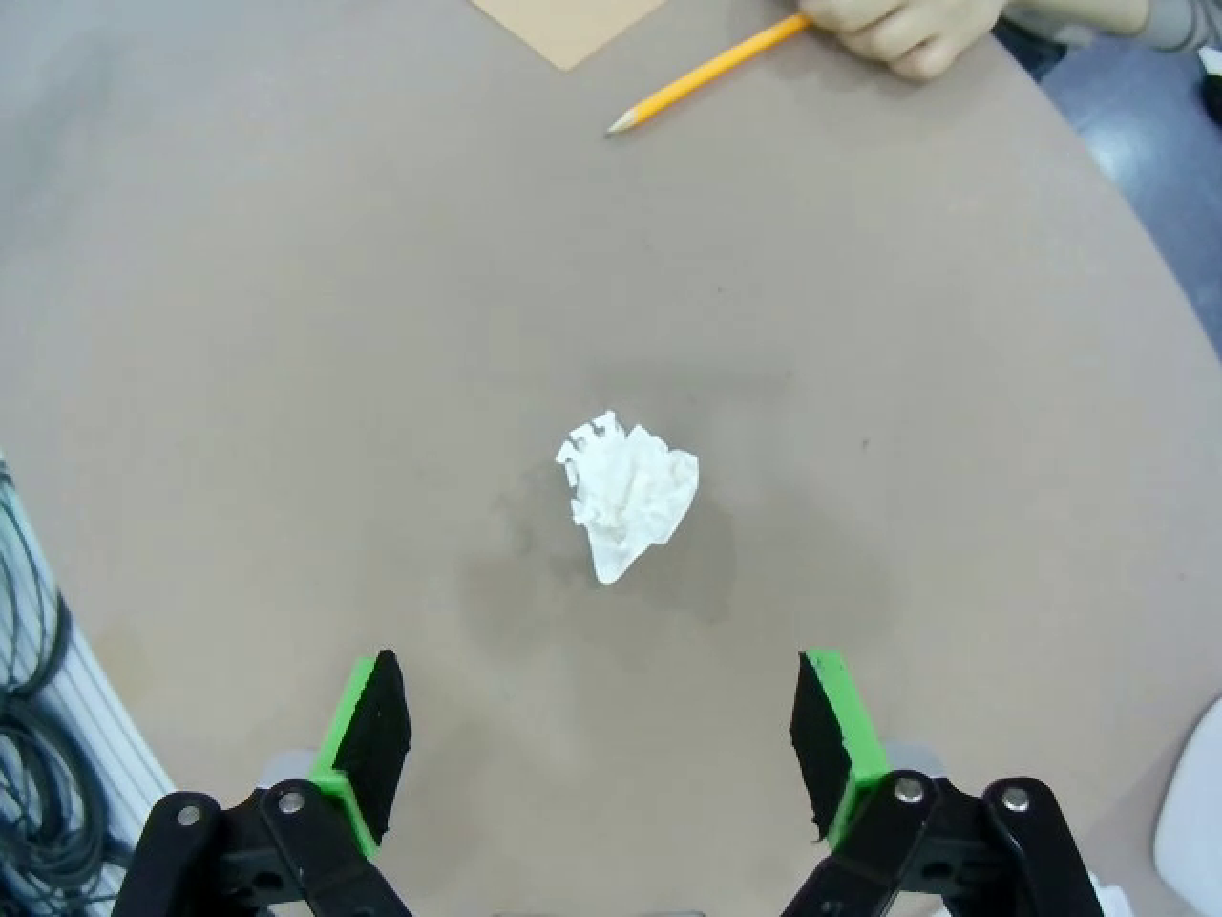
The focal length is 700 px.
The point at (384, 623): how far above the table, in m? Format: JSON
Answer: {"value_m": 0.000}
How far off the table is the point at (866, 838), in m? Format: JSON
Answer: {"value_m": 0.205}
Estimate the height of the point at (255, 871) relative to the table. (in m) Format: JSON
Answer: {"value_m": 0.207}
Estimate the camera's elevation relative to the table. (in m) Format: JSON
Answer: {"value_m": 0.285}
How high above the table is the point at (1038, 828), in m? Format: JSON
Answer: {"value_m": 0.208}
